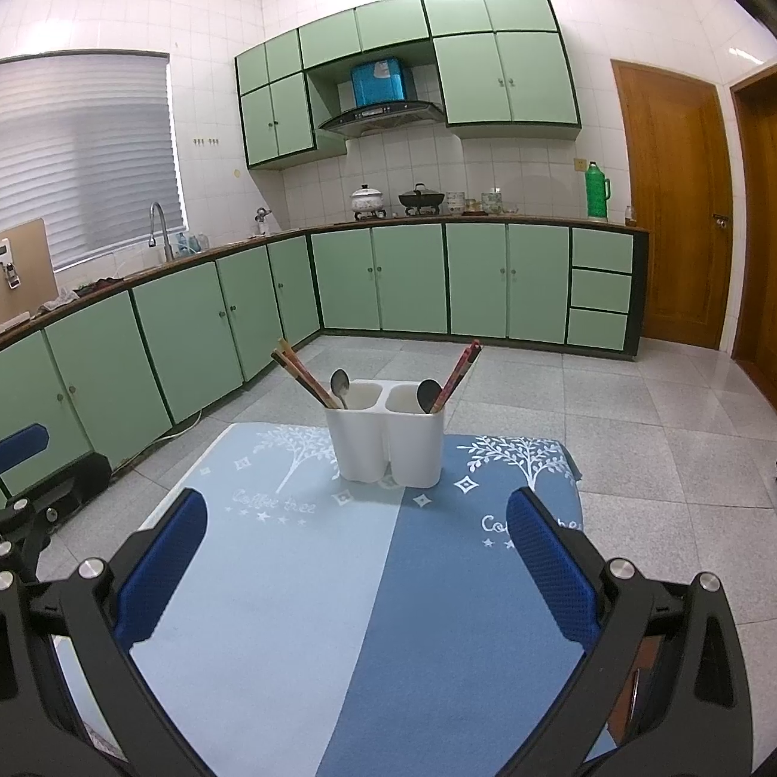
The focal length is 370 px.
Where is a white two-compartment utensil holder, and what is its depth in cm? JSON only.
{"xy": [384, 427], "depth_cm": 43.7}
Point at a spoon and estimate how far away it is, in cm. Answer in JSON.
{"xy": [341, 381], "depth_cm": 48.5}
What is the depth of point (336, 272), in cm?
236.9
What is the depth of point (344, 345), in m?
2.406
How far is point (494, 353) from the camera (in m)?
2.020
